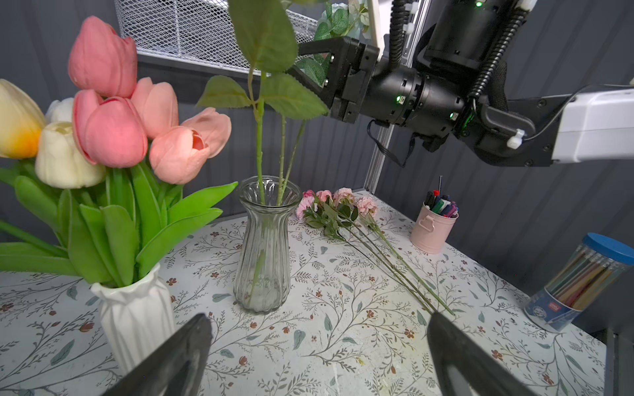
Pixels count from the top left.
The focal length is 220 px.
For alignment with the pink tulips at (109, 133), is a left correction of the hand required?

yes

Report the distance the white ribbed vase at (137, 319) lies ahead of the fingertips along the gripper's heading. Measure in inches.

3.1 inches

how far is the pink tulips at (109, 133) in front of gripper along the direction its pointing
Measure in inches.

3.0 inches

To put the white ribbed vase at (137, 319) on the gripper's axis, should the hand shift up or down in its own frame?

down

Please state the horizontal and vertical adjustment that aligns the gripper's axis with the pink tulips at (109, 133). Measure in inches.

left by 5.0 inches; up by 2.4 inches

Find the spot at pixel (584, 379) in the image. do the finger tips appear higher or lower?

higher

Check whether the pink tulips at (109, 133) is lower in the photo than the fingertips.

no

